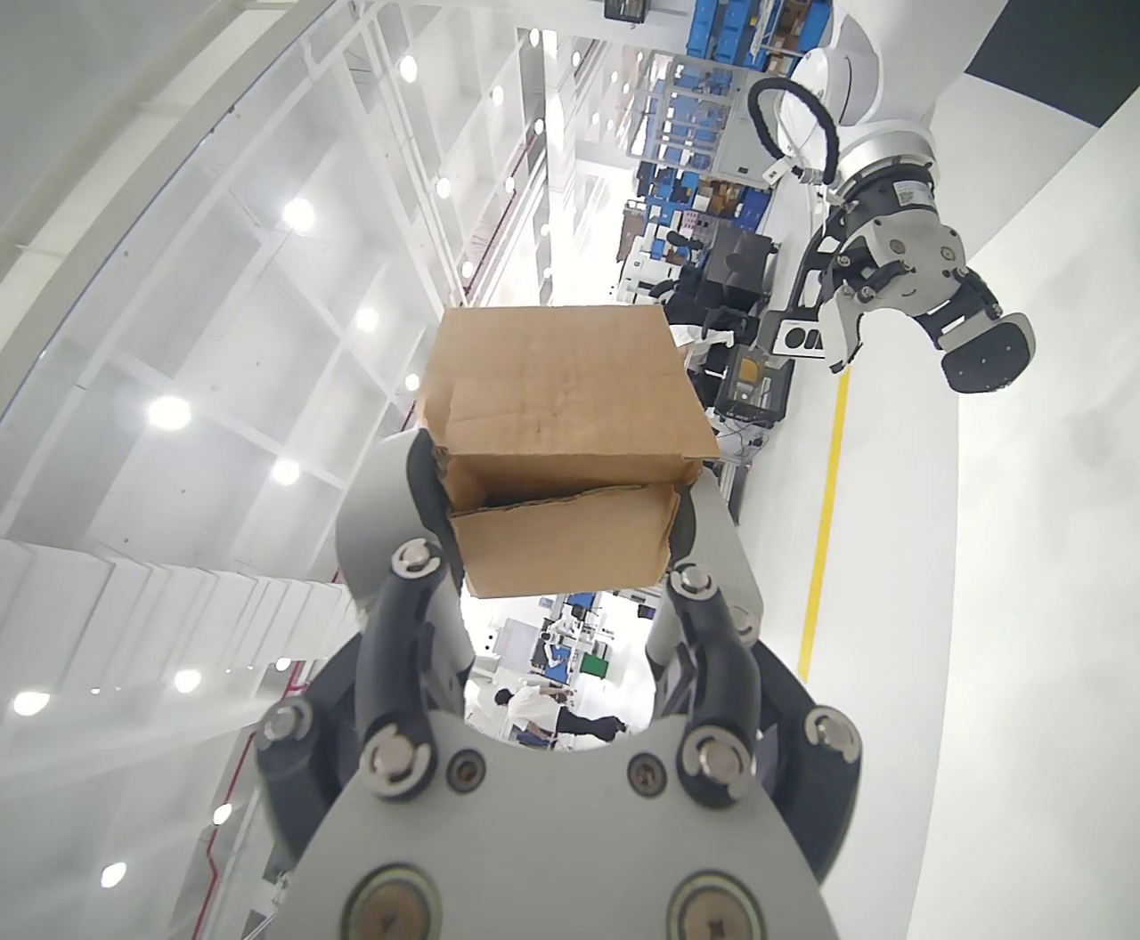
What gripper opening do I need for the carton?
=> 3 inches
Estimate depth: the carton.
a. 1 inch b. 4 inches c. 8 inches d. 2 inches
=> b
